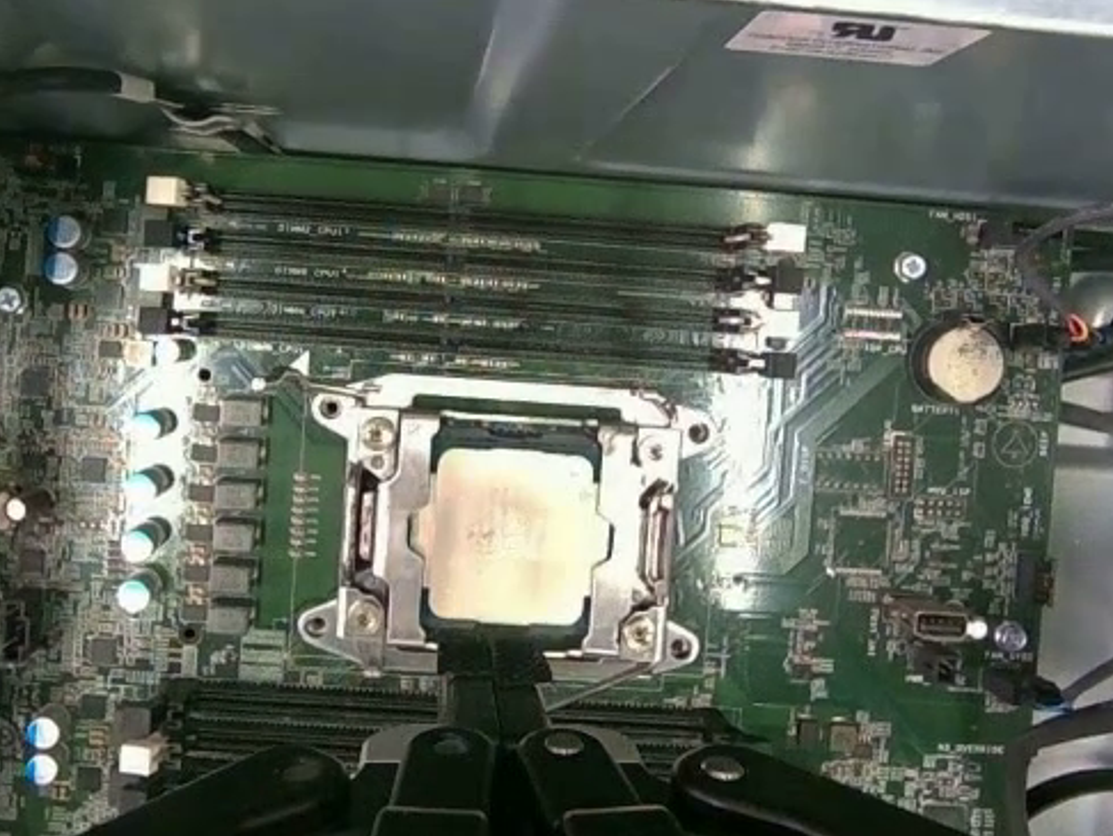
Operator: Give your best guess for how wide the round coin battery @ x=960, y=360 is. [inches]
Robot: Somewhere near 0.9 in.
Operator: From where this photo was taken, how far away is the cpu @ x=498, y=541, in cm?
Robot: It's roughly 22.6 cm from the lens.
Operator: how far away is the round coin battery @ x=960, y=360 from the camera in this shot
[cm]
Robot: About 23.0 cm from the camera.
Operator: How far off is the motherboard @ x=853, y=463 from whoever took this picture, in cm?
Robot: That's 23.6 cm.
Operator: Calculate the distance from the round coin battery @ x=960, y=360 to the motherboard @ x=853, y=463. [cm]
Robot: About 3.7 cm, straight-line.
